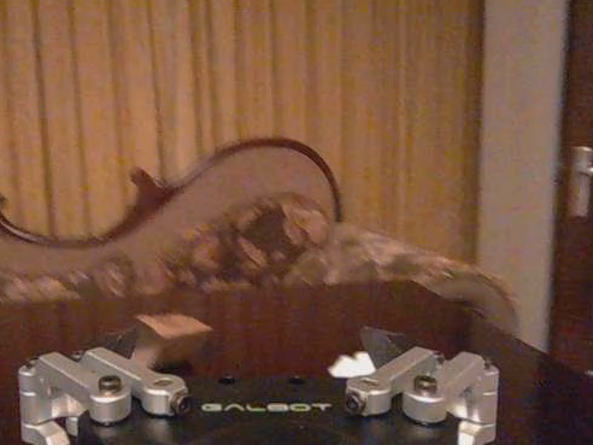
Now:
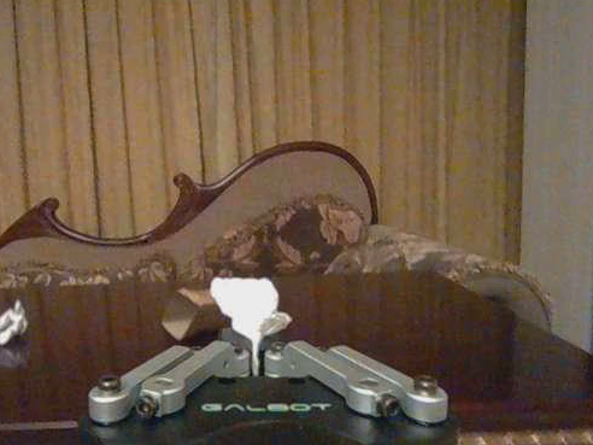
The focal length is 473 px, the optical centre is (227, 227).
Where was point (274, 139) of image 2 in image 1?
[235, 134]
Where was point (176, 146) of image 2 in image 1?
[133, 141]
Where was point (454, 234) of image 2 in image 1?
[414, 232]
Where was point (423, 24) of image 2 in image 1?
[384, 21]
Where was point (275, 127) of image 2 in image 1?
[236, 122]
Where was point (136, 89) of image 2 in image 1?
[90, 80]
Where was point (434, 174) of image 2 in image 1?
[394, 172]
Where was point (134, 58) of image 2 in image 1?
[88, 47]
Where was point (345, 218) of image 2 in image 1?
[309, 218]
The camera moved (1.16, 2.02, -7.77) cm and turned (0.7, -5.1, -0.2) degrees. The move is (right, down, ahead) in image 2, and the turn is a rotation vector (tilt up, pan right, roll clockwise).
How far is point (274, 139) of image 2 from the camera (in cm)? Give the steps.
Same point in image 1: (235, 134)
Lens distortion: small
Without the rotation = (235, 134) rotated by (-0.7, 5.1, 0.2) degrees = (278, 140)
Disparity in x = 278 - 274 = 4 px, too small to triangulate
Estimated depth ≈ 244.6 cm
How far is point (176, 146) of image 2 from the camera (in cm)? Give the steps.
Same point in image 1: (133, 141)
Lens distortion: small
Without the rotation = (133, 141) rotated by (-0.7, 5.1, 0.2) degrees = (177, 148)
Disparity in y = 148 - 146 = 2 px, too small to triangulate
Estimated depth ≈ 244.2 cm
